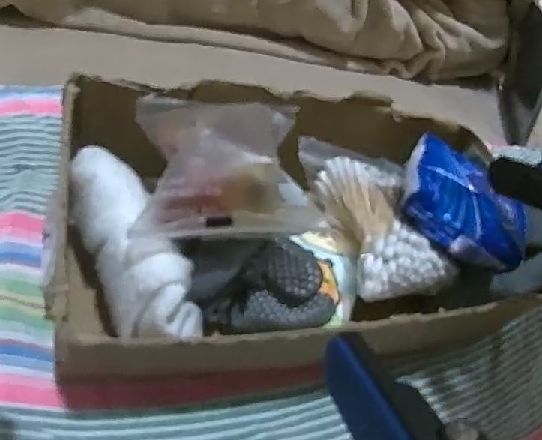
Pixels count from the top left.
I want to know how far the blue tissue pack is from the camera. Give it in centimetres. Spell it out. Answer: Twenty-two centimetres.
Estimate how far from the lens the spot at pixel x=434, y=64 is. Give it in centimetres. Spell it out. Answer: Fifty-four centimetres.
